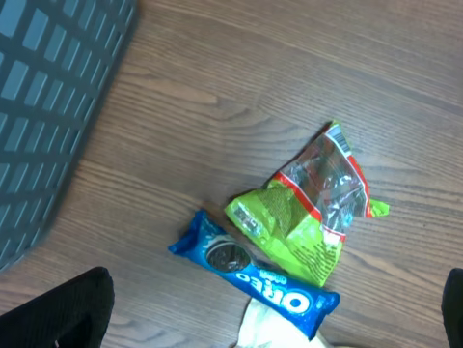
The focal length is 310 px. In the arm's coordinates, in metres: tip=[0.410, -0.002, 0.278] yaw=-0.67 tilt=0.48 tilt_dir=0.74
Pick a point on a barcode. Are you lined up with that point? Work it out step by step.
Barcode: pixel (335, 134)
Going straight down, the gripper lands at: (253, 210)
Offset right in the picture ≈ 0.092 m
Offset up in the picture ≈ 0.085 m
Picture right, in the arm's axes = (cos(yaw), sin(yaw)) = (cos(-0.67), sin(-0.67)) = (0.784, -0.621)
Picture up, in the arm's axes = (-sin(yaw), cos(yaw)) = (0.621, 0.784)
Move = offset right * picture right + offset up * picture up = 0.092 * (0.784, -0.621) + 0.085 * (0.621, 0.784) = (0.125, 0.010) m
New position = tip + move = (0.410, -0.002) + (0.125, 0.010) = (0.535, 0.008) m
Length of the move = sqrt(0.125^2 + 0.010^2) = 0.125 m
Lined up (within 0.02 m)? 0.125 >= 0.02, so no
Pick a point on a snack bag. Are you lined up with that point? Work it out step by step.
Snack bag: pixel (294, 216)
Going straight down, the gripper lands at: (253, 210)
Offset right in the picture ≈ 0.046 m
Offset up in the picture ≈ -0.006 m
Picture right, in the arm's axes = (cos(yaw), sin(yaw)) = (cos(-0.67), sin(-0.67)) = (0.784, -0.621)
Picture up, in the arm's axes = (-sin(yaw), cos(yaw)) = (0.621, 0.784)
Move = offset right * picture right + offset up * picture up = 0.046 * (0.784, -0.621) + (-0.006) * (0.621, 0.784) = (0.032, -0.033) m
New position = tip + move = (0.410, -0.002) + (0.032, -0.033) = (0.442, -0.035) m
Length of the move = sqrt(0.032^2 + (-0.033)^2) = 0.046 m
Lined up (within 0.02 m)? 0.046 >= 0.02, so no
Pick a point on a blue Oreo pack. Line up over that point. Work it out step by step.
Blue Oreo pack: pixel (303, 303)
Going straight down, the gripper lands at: (253, 210)
Offset right in the picture ≈ 0.055 m
Offset up in the picture ≈ -0.100 m
Picture right, in the arm's axes = (cos(yaw), sin(yaw)) = (cos(-0.67), sin(-0.67)) = (0.784, -0.621)
Picture up, in the arm's axes = (-sin(yaw), cos(yaw)) = (0.621, 0.784)
Move = offset right * picture right + offset up * picture up = 0.055 * (0.784, -0.621) + (-0.100) * (0.621, 0.784) = (-0.019, -0.113) m
New position = tip + move = (0.410, -0.002) + (-0.019, -0.113) = (0.391, -0.115) m
Length of the move = sqrt((-0.019)^2 + (-0.113)^2) = 0.115 m
Lined up before the move (within 0.02 m)? 0.115 >= 0.02, so no
